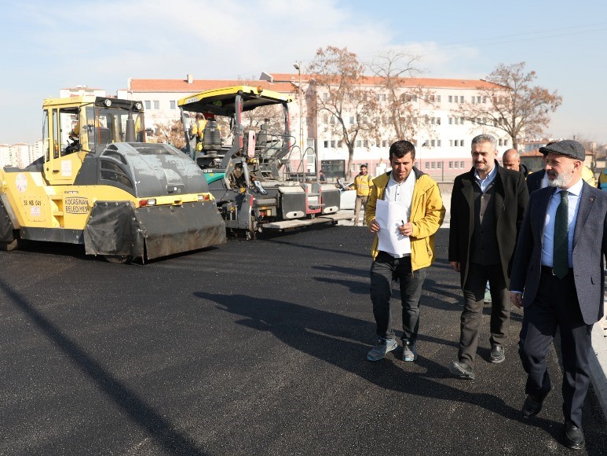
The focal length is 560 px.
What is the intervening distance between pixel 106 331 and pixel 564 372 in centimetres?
423

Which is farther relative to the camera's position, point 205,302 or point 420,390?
point 205,302

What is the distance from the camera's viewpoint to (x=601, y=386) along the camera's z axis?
152 inches

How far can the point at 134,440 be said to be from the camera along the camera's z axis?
3367 millimetres

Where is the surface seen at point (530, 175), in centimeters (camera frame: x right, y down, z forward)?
(219, -50, 535)

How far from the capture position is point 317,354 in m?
4.84

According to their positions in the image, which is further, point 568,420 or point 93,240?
point 93,240

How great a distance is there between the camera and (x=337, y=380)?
14.0 feet

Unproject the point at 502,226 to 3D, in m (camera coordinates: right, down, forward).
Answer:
(1.52, -0.02, 4.23)

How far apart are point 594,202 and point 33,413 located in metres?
3.85

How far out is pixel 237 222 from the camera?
11887 mm

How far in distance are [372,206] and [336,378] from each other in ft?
4.76

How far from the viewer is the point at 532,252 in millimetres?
3503

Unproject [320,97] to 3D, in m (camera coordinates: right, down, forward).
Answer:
(1.41, -10.60, 45.24)

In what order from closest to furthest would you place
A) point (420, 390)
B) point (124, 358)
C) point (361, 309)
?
point (420, 390), point (124, 358), point (361, 309)

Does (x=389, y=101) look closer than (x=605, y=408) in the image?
No

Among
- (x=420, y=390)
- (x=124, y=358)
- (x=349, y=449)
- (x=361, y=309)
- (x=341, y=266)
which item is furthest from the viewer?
(x=341, y=266)

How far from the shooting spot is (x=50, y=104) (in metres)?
10.2

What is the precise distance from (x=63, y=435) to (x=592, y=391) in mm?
3603

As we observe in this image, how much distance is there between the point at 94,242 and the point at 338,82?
113 ft

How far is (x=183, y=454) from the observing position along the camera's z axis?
10.5 ft

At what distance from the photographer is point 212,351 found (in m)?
4.98

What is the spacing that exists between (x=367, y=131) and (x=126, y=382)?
4148cm
